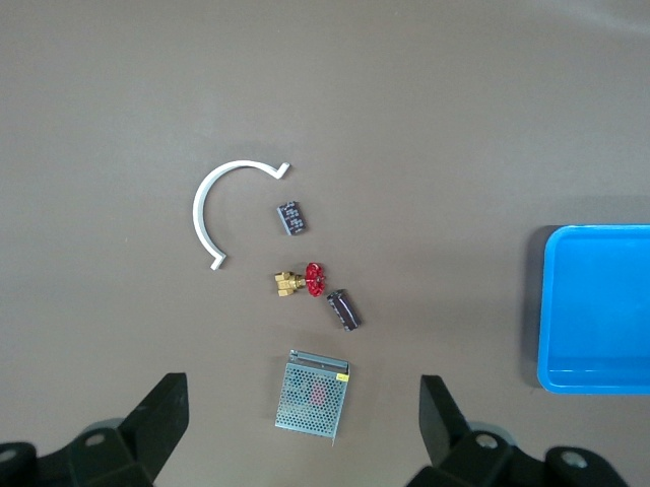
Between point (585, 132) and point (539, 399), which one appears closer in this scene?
point (585, 132)

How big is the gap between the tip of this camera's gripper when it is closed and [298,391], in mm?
478

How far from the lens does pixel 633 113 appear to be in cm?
58.6

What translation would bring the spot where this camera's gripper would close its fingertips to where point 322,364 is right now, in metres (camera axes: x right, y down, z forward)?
(0.001, 0.124, 0.462)

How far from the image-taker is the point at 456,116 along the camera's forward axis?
23.35 inches

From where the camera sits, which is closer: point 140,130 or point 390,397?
point 140,130

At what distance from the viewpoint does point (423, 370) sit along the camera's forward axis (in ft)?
2.111

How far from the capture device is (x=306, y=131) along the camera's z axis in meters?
0.602

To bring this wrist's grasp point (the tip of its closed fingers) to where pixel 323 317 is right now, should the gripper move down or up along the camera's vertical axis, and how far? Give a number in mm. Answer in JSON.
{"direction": "down", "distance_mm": 50}

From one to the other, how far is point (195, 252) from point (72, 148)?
0.825 ft

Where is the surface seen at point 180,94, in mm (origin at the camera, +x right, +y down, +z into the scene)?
(-227, -235, 600)

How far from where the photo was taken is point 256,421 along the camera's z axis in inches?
26.09

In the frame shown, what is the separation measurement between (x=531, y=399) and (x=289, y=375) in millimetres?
400

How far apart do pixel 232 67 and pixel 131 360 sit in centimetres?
50.2

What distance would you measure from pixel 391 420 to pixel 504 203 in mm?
398

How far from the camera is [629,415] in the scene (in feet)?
2.110

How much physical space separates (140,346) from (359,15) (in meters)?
0.627

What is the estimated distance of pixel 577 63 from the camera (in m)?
0.579

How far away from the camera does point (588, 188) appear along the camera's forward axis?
600 millimetres

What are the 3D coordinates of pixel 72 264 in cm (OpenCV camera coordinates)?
(-41.8, 2.7, 63.8)

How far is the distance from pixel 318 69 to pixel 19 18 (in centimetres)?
45.8

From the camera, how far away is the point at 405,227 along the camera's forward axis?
61.6cm

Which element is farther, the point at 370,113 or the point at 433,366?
the point at 433,366

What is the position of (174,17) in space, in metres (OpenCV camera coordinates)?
(-0.232, -0.347, 0.587)

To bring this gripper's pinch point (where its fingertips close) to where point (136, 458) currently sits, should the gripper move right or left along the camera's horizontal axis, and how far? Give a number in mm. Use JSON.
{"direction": "left", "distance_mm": 43}
